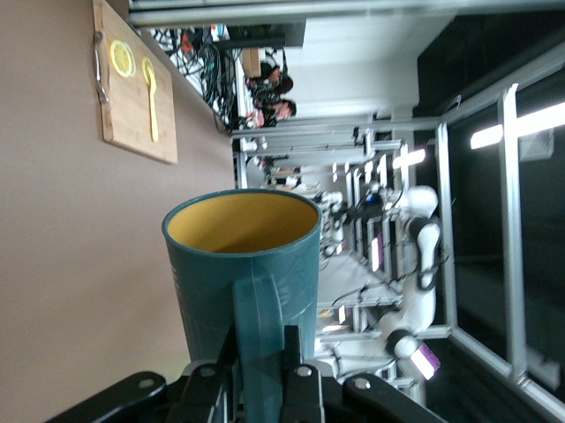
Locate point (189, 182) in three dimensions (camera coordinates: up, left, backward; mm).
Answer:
(99, 292, -1041)

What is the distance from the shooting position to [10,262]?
0.367 meters

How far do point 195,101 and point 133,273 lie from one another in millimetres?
726

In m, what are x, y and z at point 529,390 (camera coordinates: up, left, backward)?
(-0.709, -0.983, -1.368)

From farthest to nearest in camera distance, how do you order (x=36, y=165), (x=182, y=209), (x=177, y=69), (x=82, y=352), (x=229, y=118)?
1. (x=229, y=118)
2. (x=177, y=69)
3. (x=82, y=352)
4. (x=36, y=165)
5. (x=182, y=209)

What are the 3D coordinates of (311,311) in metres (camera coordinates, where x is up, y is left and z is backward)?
(-0.047, -0.013, -0.168)

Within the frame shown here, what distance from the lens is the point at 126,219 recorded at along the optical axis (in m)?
0.631

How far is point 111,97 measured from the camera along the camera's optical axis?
1.877 feet

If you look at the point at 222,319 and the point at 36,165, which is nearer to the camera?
the point at 222,319

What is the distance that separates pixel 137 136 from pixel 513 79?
128.2cm

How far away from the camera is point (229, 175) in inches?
67.43

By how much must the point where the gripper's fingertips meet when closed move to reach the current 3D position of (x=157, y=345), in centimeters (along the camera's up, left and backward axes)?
(-21.7, 26.3, -56.5)

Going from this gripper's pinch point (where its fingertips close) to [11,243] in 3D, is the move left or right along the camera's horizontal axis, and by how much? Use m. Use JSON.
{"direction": "left", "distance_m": 0.289}

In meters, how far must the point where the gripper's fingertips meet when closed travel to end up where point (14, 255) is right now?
0.356

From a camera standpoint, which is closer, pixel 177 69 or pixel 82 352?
pixel 82 352

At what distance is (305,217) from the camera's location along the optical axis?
190mm

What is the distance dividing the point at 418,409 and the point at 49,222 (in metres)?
0.476

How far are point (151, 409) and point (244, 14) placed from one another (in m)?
0.726

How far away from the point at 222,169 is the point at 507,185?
3.829 ft

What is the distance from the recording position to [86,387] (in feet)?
1.578

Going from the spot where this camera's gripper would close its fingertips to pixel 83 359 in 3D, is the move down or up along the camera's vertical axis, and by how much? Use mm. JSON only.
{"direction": "down", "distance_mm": 143}

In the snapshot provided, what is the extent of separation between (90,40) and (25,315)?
16.92 inches

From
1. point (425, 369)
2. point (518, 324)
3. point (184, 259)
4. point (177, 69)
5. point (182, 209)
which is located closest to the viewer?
point (184, 259)

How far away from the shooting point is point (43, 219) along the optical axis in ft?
1.379

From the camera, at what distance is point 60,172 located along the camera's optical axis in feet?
1.495

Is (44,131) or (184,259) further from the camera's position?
(44,131)

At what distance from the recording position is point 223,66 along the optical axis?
145.9cm
